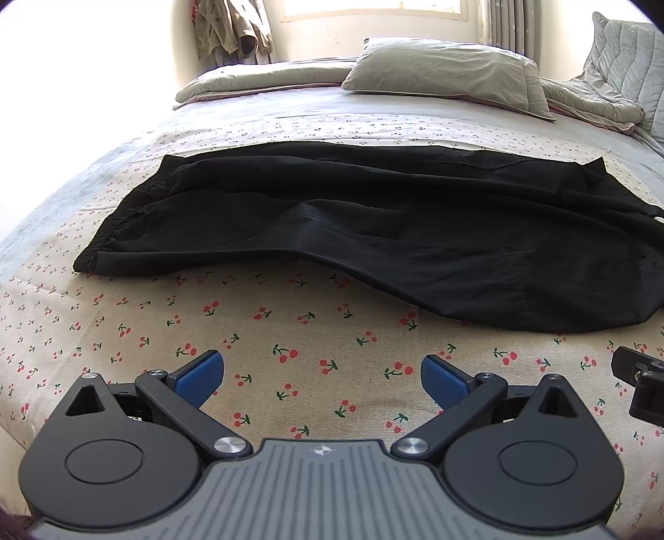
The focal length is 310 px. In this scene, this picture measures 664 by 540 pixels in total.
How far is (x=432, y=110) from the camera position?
0.65 meters

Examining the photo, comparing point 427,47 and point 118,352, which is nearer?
point 118,352

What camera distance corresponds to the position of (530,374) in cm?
17.2

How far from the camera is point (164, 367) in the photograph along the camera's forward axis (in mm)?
210

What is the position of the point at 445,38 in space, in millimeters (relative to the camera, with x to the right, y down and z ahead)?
(950, -1901, 1682)

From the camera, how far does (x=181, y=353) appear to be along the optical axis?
22.0cm

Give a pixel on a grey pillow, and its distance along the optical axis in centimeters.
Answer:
(448, 74), 71.9 centimeters

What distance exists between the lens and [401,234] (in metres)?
0.28

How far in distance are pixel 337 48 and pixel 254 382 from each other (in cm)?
259.8

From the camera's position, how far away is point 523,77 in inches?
25.32

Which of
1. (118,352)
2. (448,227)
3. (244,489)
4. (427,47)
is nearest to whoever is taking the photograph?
(244,489)

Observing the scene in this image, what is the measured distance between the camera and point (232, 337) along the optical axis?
225 mm

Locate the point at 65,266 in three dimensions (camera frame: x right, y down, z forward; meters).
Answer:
(-0.366, -0.026, 0.328)

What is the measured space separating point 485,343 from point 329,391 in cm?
11.5

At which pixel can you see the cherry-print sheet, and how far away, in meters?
(290, 332), 0.224 meters

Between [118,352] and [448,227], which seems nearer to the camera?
[118,352]

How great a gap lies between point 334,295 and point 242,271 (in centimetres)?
9.1

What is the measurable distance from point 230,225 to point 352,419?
0.24 m

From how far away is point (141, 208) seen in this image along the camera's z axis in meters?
0.37
